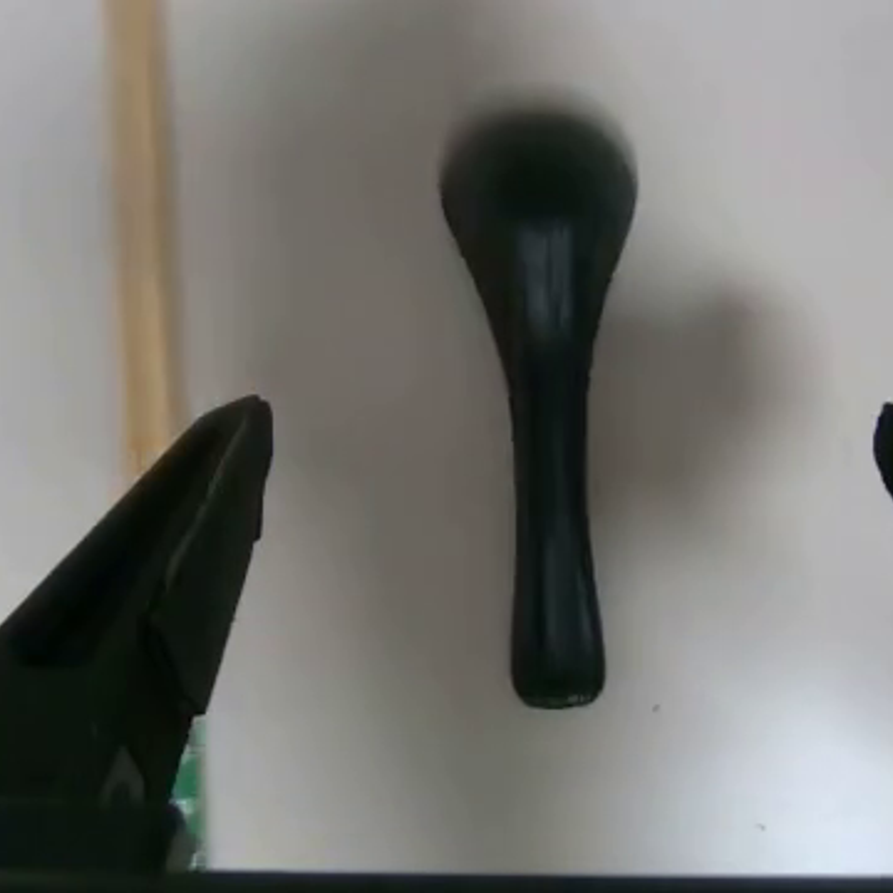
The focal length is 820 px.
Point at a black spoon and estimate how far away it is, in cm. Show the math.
Position in the image: (549, 574)
Edge pixels: (538, 110), (538, 708)
Size in pixels = 708 - 110 = 598 px
Actual size ≈ 14.2 cm
Depth = focal length × actual size / size in pixels = 820 × 14.2 / 598 = 19.5 cm
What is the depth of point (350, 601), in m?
0.20
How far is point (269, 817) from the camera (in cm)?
19.6
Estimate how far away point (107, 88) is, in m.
0.21
